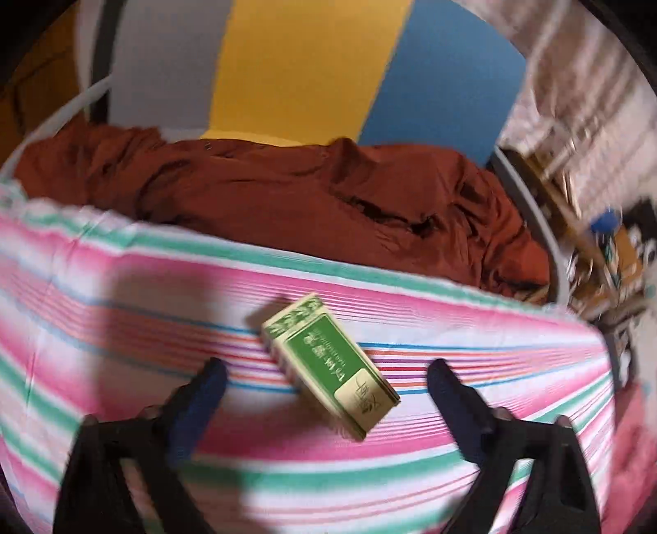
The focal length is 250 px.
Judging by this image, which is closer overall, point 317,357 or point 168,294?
point 317,357

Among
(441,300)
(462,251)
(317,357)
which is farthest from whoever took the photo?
(462,251)

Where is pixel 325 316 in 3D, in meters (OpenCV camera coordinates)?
(0.000, 0.014, 0.119)

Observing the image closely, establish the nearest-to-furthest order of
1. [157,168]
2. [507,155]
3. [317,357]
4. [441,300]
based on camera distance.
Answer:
[317,357], [157,168], [441,300], [507,155]

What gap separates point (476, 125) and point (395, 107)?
0.781ft

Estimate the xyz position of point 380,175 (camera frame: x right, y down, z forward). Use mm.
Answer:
(59, -122, 253)

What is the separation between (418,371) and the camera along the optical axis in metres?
0.152

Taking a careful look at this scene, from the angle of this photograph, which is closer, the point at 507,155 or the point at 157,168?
the point at 157,168

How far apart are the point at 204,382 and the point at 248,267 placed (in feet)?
0.284

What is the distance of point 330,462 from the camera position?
114 millimetres

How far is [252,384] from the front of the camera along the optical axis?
12.3 cm

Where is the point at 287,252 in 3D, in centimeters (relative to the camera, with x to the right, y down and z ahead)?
(-2.6, -2.3, 16.8)

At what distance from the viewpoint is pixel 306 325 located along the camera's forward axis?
0.114 m

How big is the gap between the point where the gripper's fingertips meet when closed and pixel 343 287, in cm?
5.1

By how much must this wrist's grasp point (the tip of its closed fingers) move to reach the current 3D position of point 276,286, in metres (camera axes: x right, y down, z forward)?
(-0.030, -0.035, 0.023)

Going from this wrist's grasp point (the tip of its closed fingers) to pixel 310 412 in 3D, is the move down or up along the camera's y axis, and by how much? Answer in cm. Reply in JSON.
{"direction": "down", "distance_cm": 3.4}

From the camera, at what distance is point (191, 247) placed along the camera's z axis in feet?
0.490

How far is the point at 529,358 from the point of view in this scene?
7.46 inches

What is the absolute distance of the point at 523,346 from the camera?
0.636ft

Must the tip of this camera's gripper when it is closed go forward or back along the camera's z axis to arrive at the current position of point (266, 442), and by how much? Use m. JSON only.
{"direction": "back", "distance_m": 0.020}

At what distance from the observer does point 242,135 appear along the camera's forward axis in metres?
0.519

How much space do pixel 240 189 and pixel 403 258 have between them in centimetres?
13.3

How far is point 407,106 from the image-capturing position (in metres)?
0.461

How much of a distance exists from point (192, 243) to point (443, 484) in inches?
9.40

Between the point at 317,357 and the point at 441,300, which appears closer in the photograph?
the point at 317,357

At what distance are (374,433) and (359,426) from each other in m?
0.037

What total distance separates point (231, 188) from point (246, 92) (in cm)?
49.4
